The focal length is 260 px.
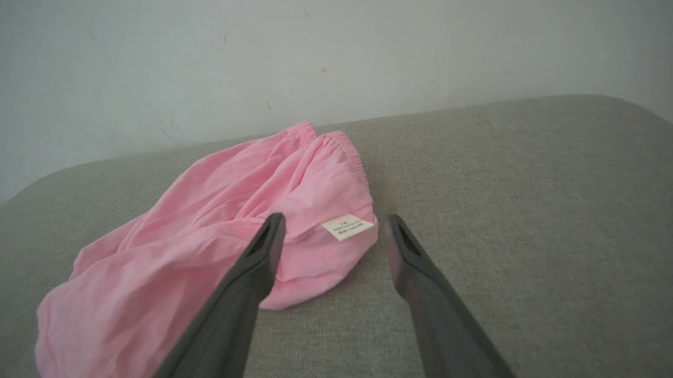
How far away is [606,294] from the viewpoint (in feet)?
0.502

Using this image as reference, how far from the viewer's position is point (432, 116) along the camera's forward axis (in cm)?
35.4

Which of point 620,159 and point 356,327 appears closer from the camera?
point 356,327

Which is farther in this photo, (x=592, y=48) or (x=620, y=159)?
(x=592, y=48)

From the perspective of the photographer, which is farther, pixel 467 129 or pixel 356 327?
pixel 467 129

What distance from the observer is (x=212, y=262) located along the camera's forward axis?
17.6 centimetres

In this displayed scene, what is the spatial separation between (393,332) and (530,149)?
23.1 centimetres

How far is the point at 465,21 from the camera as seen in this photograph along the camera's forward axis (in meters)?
0.381

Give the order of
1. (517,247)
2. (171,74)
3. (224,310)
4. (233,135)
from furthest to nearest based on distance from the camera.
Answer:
(233,135)
(171,74)
(517,247)
(224,310)

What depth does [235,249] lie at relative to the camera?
0.594 ft

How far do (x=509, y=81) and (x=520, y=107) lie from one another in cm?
14.3

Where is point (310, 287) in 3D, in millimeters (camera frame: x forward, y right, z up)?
(175, -17, -68)

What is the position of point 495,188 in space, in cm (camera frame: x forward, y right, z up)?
(22.8, 14.1, -0.1)

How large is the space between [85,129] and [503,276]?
2.750 feet

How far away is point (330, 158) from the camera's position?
0.668ft

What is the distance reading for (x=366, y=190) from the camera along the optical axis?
0.618 feet

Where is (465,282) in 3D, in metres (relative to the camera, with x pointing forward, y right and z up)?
(0.174, 0.088, -0.064)

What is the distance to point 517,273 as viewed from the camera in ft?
0.564

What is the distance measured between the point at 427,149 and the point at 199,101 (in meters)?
0.455

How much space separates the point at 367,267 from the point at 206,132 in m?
0.516

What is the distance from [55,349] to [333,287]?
0.604ft

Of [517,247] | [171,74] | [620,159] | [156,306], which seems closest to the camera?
[156,306]

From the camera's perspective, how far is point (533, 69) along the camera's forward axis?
16.53 inches
